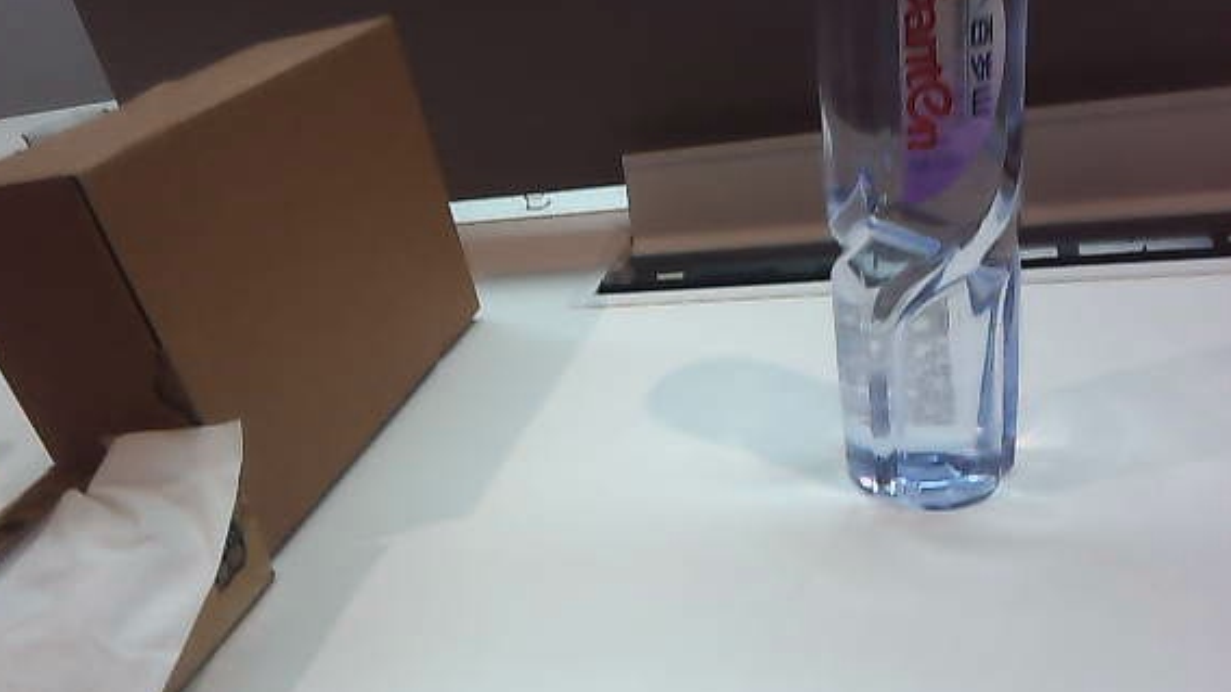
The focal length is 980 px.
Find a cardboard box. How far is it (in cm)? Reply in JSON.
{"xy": [226, 248], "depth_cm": 40.0}
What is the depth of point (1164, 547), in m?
0.33
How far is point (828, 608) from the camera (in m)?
0.34
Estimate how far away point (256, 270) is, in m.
0.41
